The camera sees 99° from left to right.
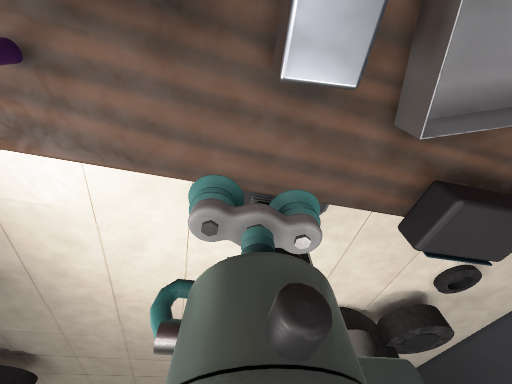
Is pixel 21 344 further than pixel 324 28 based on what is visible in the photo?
Yes

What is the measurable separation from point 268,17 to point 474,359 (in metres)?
4.15

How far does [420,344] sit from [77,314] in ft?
10.41

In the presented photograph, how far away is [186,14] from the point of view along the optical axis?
20.4 cm

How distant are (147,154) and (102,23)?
13.4cm

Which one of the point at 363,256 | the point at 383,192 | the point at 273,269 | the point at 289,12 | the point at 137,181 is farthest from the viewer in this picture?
the point at 363,256

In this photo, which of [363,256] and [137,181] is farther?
[363,256]

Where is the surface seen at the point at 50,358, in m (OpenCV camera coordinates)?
(-2.457, 1.990, 2.624)

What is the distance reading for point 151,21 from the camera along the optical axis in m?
0.21

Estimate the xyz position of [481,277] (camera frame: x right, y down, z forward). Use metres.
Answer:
(1.956, 0.742, 1.904)

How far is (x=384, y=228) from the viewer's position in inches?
62.59

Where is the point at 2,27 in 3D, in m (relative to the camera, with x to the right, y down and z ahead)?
(-0.237, -0.154, 0.205)

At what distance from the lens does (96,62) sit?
0.732 feet

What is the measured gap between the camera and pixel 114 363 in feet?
9.11

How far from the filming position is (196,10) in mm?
203

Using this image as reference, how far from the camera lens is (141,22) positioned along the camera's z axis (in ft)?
0.68

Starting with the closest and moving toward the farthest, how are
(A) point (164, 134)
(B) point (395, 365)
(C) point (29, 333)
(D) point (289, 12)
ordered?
(D) point (289, 12), (A) point (164, 134), (B) point (395, 365), (C) point (29, 333)

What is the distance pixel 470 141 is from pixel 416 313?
221.4 cm

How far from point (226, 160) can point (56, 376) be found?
177.91 inches

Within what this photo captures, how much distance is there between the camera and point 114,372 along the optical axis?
2.95 m

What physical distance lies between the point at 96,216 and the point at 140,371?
2782mm

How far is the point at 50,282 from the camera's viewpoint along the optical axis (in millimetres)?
1800

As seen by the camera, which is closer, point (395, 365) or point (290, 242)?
point (290, 242)
